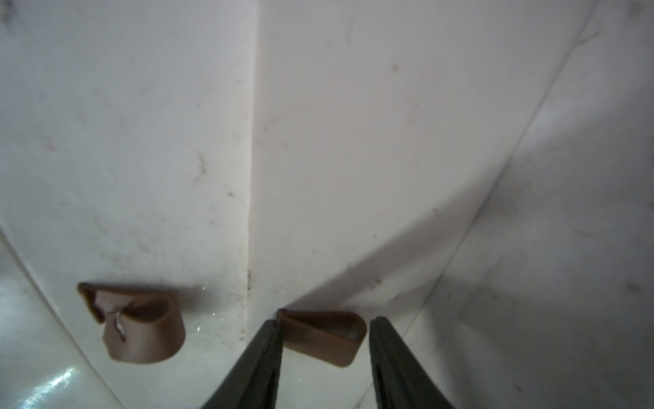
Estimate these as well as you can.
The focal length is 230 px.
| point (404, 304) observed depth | 10.1 cm. |
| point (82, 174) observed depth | 6.6 cm. |
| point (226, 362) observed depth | 12.0 cm. |
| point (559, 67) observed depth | 6.1 cm. |
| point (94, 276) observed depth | 8.7 cm. |
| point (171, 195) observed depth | 7.1 cm. |
